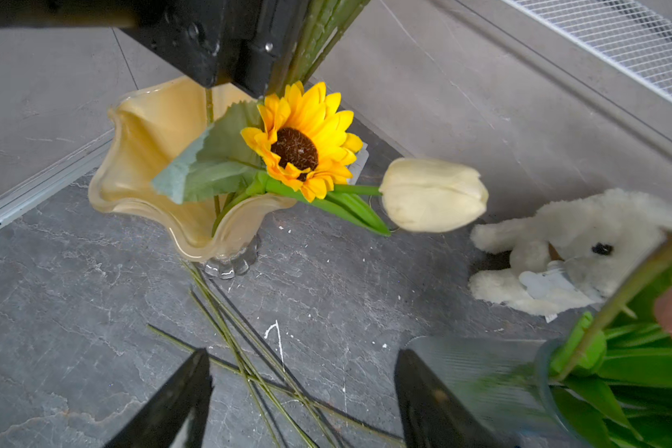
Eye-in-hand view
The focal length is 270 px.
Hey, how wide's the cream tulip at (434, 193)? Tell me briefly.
I'd say 31 mm.
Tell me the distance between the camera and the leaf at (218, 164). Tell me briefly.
Depth: 162 mm.
